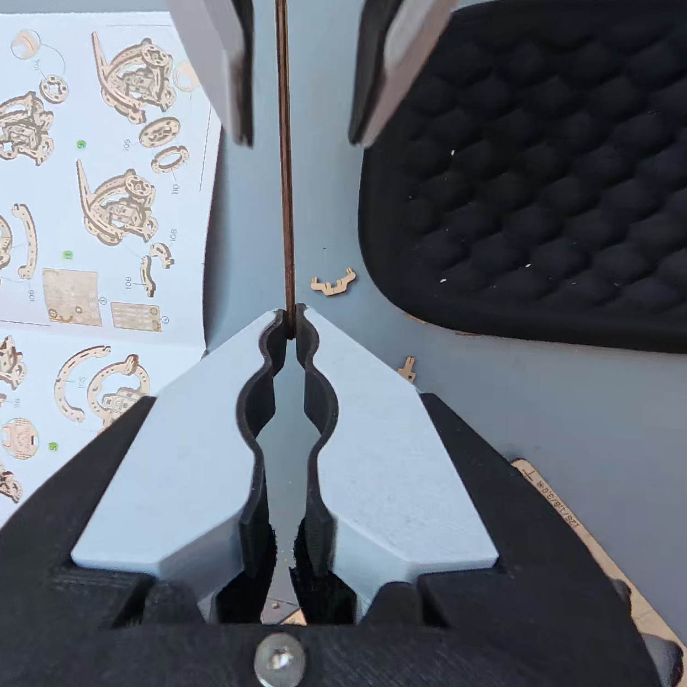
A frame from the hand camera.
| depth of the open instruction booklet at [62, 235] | 7.6 inches. |
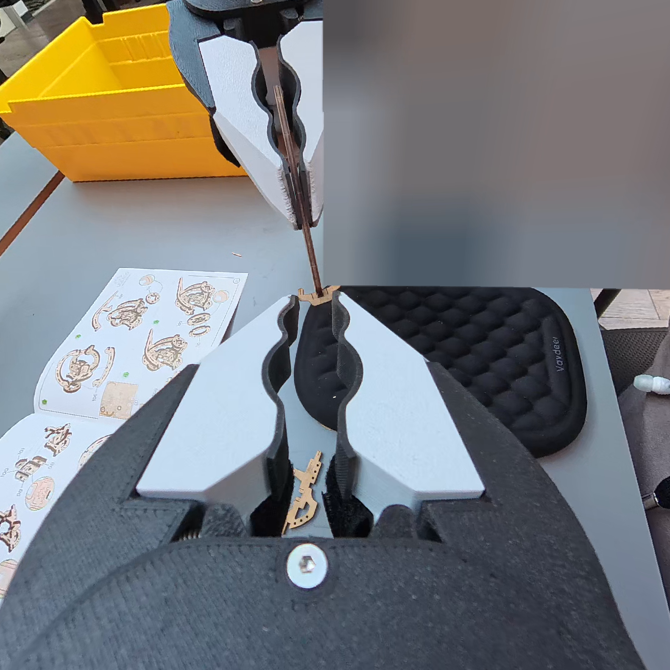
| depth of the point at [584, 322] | 9.8 inches. |
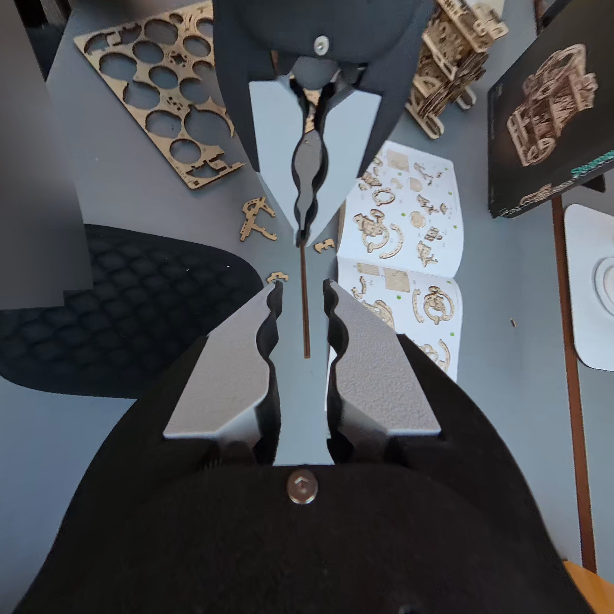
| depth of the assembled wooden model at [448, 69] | 10.7 inches. |
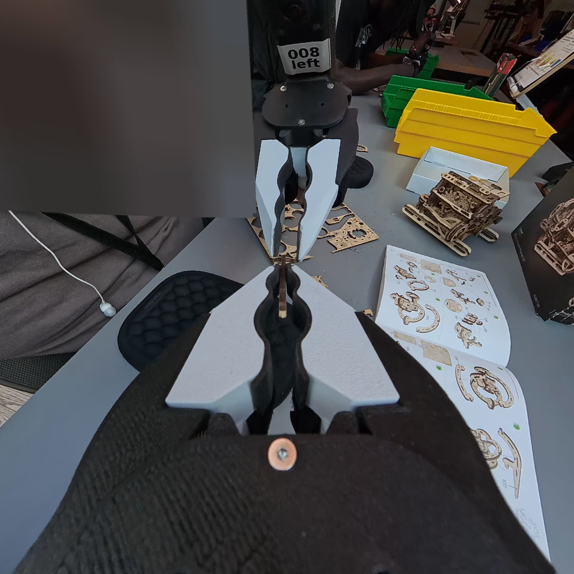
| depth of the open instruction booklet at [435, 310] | 11.1 inches. |
